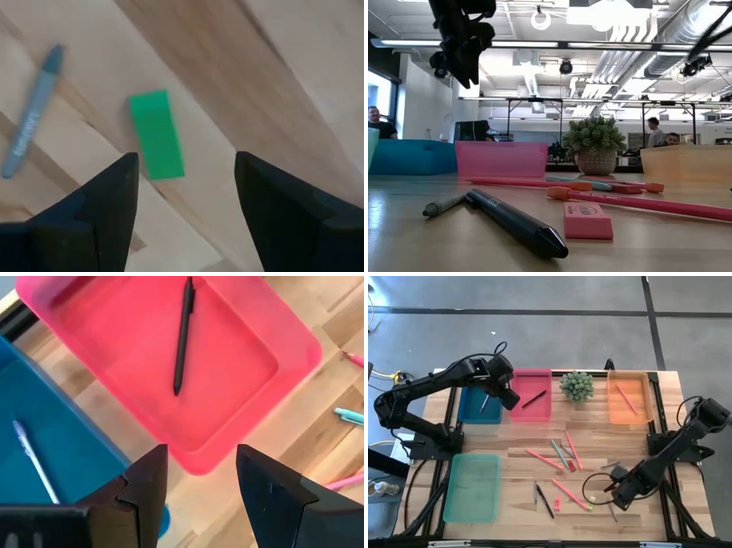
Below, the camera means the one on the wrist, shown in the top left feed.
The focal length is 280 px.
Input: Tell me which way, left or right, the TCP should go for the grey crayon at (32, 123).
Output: Left.
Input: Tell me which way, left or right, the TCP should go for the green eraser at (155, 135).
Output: Left.
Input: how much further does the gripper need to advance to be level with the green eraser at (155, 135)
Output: 40 mm.
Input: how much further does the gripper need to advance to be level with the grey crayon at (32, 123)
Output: 45 mm.
